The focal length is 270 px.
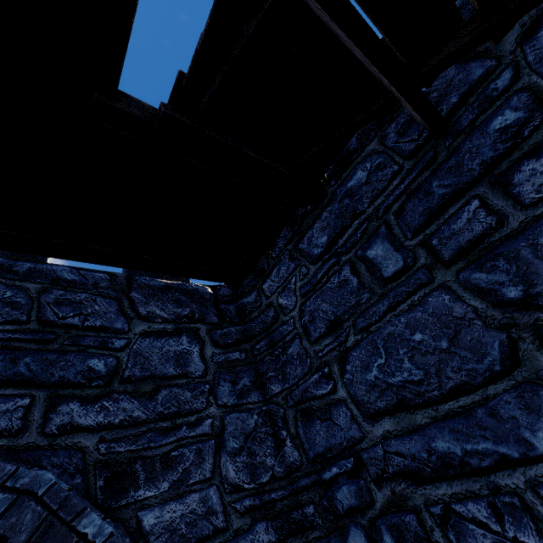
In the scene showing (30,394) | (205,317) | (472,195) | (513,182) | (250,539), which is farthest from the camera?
(205,317)

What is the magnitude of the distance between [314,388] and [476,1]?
2901 mm

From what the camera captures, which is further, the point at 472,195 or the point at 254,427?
the point at 254,427

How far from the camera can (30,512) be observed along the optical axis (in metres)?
1.61

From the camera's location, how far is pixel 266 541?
2225 millimetres

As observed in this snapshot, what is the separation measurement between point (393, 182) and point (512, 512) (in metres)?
2.24

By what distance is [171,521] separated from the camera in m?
1.99

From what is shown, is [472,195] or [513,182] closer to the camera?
[513,182]

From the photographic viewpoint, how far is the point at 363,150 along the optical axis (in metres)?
2.63

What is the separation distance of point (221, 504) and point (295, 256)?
7.82 feet

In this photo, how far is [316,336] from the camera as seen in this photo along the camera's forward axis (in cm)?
272

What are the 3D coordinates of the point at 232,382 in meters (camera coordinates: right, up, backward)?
(-0.43, -1.24, -3.04)

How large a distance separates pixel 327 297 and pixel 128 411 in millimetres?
2035

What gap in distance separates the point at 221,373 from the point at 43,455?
1552mm

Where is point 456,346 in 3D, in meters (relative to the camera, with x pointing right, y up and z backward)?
(1.21, -0.49, -1.78)

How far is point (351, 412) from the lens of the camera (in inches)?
90.0

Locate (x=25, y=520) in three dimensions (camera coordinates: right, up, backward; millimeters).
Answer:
(-1431, -1446, -1576)

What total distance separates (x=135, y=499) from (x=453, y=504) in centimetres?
213

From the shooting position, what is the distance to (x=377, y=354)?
219 centimetres

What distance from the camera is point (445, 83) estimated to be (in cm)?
211

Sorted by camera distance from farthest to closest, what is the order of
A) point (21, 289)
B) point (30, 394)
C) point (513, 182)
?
point (21, 289)
point (30, 394)
point (513, 182)

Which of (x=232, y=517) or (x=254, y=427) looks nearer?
(x=232, y=517)

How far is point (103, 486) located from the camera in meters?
1.92
